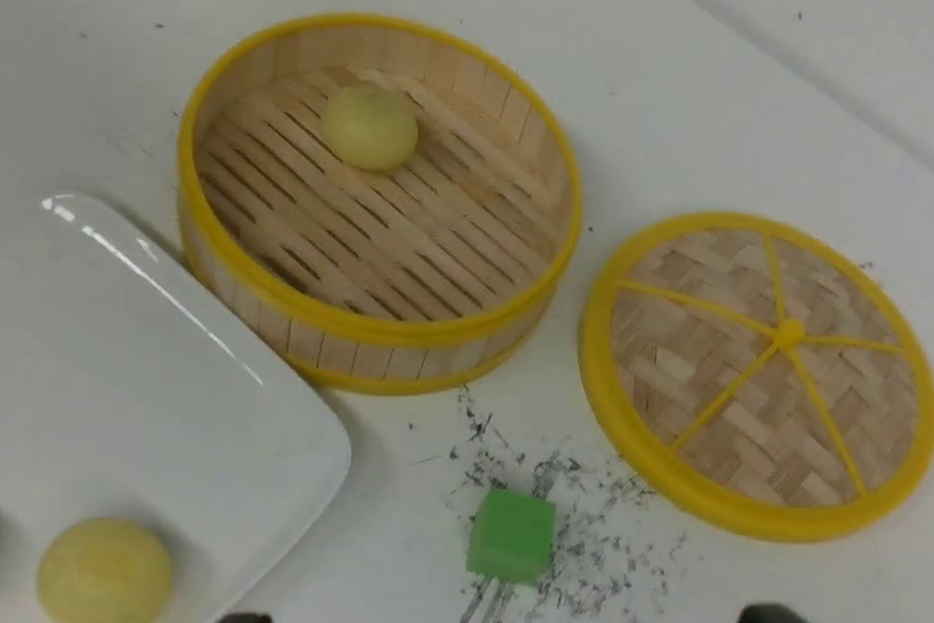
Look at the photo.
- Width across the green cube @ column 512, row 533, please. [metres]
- Maybe 0.038 m.
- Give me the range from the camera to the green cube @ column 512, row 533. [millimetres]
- I'd estimate 481 mm.
